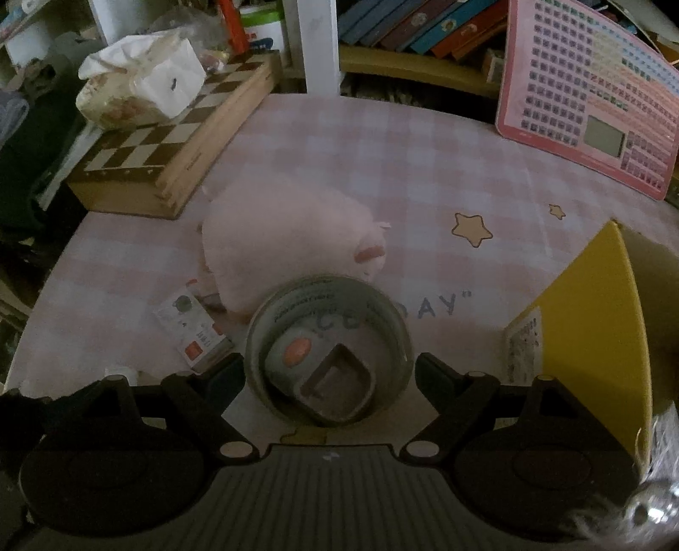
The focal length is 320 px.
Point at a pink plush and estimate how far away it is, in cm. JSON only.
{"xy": [270, 232], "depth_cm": 15.9}
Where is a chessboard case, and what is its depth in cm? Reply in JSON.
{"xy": [147, 171], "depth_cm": 21.9}
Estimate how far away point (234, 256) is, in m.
0.161
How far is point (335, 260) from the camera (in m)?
0.162
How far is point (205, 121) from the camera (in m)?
0.251
